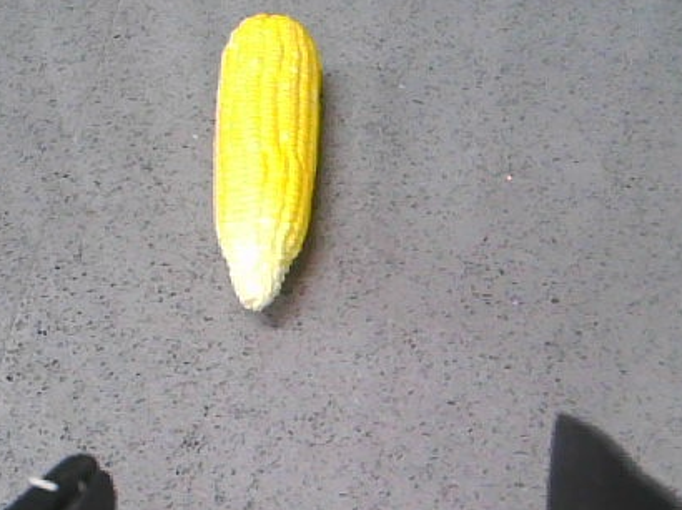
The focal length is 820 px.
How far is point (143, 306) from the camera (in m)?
0.361
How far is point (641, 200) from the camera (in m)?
0.401
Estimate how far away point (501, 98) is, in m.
0.454
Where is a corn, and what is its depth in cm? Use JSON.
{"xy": [268, 73], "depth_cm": 39.4}
